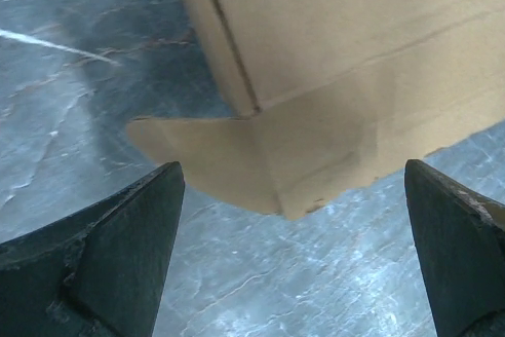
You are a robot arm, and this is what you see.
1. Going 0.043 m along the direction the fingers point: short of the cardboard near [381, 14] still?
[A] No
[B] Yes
A
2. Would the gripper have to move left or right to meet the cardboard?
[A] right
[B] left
A
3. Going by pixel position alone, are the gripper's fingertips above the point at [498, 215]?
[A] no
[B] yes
B
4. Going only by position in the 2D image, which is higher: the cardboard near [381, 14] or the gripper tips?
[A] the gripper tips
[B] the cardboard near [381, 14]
B
